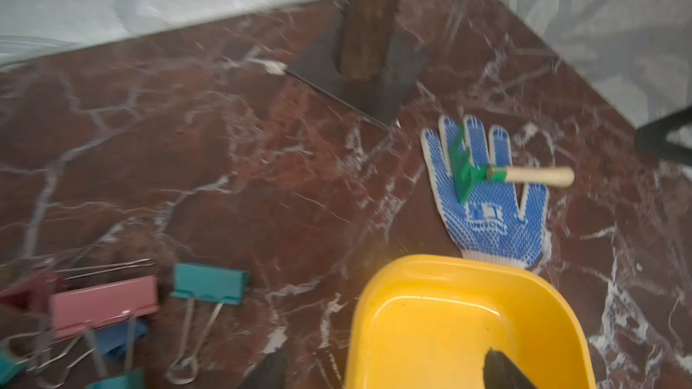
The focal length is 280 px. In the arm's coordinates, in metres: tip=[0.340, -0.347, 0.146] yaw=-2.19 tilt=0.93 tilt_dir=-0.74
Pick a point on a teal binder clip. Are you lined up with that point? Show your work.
Teal binder clip: at (208, 284)
Going straight down, the gripper lands at: (363, 360)
Error right in the picture ≈ -0.119 m
Error up in the picture ≈ 0.050 m
Picture right, in the arm's axes = (cos(yaw), sin(yaw)) = (cos(-2.19), sin(-2.19)) = (-0.580, -0.814)
Picture up, in the arm's axes = (-sin(yaw), cos(yaw)) = (0.814, -0.580)
Move = error right × picture right + error up × picture up = -0.119 × (-0.580, -0.814) + 0.050 × (0.814, -0.580) = (0.110, 0.068) m
Target = tip + move = (0.340, -0.347) + (0.110, 0.068) = (0.450, -0.279) m
Distance to move = √(0.110² + 0.068²) = 0.129 m
Lined up (within 0.02 m)? 0.129 ≥ 0.02, so no
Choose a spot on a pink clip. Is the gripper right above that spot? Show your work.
Pink clip: at (101, 306)
Going straight down, the gripper lands at: (363, 360)
Error right in the picture ≈ -0.176 m
Error up in the picture ≈ 0.031 m
Picture right, in the arm's axes = (cos(yaw), sin(yaw)) = (cos(-2.19), sin(-2.19)) = (-0.580, -0.814)
Picture up, in the arm's axes = (-sin(yaw), cos(yaw)) = (0.814, -0.580)
Move = error right × picture right + error up × picture up = -0.176 × (-0.580, -0.814) + 0.031 × (0.814, -0.580) = (0.127, 0.125) m
Target = tip + move = (0.340, -0.347) + (0.127, 0.125) = (0.467, -0.222) m
Distance to move = √(0.127² + 0.125²) = 0.178 m
Lined up (within 0.02 m)? 0.178 ≥ 0.02, so no
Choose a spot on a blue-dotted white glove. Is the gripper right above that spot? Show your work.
Blue-dotted white glove: at (496, 229)
Going straight down, the gripper lands at: (363, 360)
Error right in the picture ≈ 0.144 m
Error up in the picture ≈ 0.114 m
Picture right, in the arm's axes = (cos(yaw), sin(yaw)) = (cos(-2.19), sin(-2.19)) = (-0.580, -0.814)
Picture up, in the arm's axes = (-sin(yaw), cos(yaw)) = (0.814, -0.580)
Move = error right × picture right + error up × picture up = 0.144 × (-0.580, -0.814) + 0.114 × (0.814, -0.580) = (0.009, -0.183) m
Target = tip + move = (0.340, -0.347) + (0.009, -0.183) = (0.349, -0.530) m
Distance to move = √(0.009² + (-0.183)²) = 0.183 m
Lined up (within 0.02 m)? 0.183 ≥ 0.02, so no
